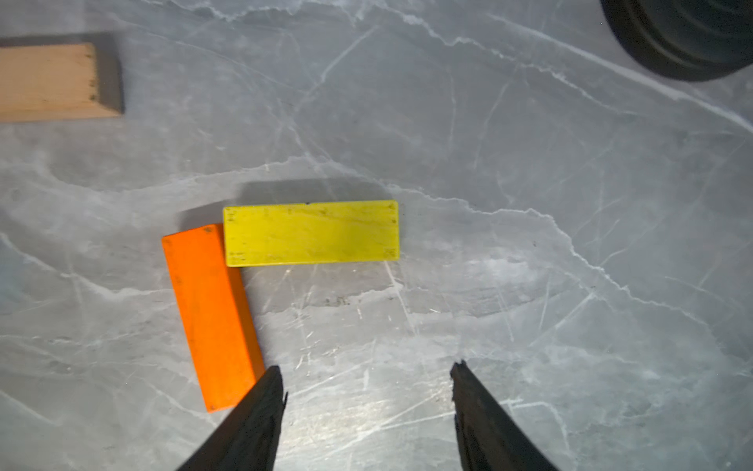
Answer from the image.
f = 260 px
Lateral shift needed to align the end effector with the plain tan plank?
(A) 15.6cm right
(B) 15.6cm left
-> B
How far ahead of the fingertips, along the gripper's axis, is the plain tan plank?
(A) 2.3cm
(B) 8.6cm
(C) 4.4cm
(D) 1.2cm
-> B
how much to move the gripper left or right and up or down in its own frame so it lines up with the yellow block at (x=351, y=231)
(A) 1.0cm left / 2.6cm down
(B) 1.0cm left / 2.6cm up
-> B
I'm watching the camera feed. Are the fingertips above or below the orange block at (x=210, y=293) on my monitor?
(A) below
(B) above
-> A
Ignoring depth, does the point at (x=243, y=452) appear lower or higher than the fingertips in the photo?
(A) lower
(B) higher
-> A
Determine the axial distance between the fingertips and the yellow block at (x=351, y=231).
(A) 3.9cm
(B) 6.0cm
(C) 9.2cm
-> B
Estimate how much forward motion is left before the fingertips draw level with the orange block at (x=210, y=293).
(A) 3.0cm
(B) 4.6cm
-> B
